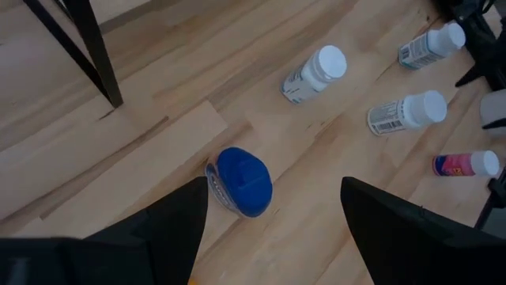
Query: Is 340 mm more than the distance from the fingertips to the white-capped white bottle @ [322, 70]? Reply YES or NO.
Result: YES
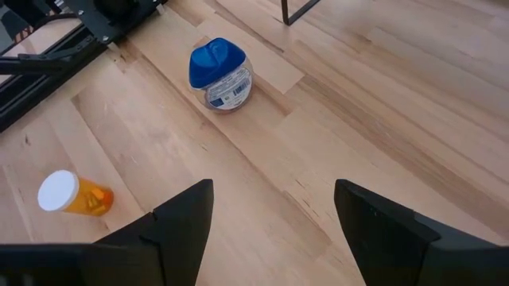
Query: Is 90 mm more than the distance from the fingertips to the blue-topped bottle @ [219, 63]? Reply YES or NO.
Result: NO
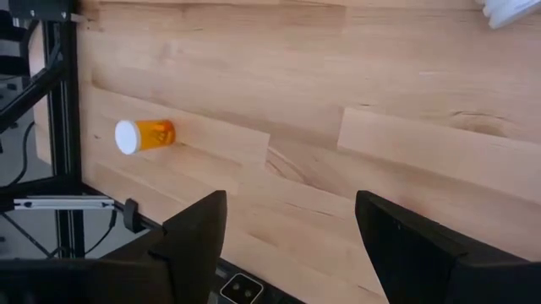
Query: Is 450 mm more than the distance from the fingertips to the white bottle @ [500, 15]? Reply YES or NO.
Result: YES
